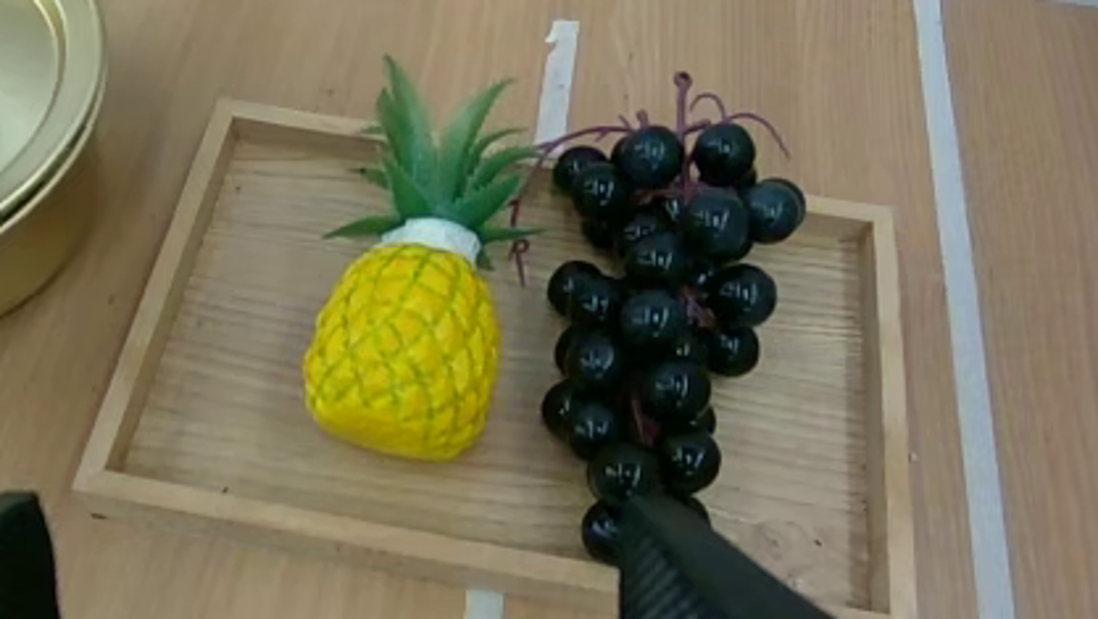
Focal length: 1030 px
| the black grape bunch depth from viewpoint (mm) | 319 |
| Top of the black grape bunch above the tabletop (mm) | 68 |
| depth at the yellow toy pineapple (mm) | 299 |
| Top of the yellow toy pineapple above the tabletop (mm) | 67 |
